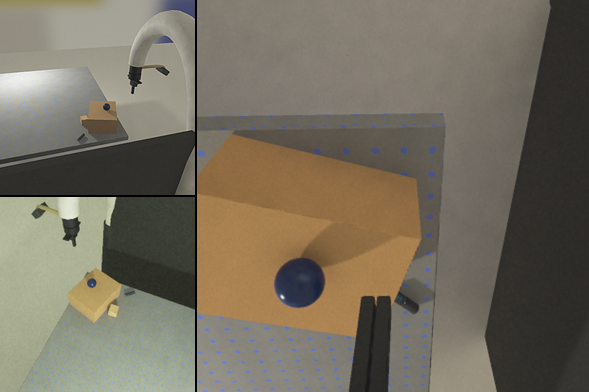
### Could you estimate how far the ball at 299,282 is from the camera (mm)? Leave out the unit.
282

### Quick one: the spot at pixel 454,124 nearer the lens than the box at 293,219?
no

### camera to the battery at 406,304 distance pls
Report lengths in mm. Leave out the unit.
472

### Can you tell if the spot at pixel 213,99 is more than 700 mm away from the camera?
yes

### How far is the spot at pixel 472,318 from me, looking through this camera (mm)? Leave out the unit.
1672

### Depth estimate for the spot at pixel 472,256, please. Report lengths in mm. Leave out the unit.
1440

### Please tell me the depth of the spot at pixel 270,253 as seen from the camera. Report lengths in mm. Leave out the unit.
310

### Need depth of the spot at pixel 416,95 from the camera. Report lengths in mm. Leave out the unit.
1065

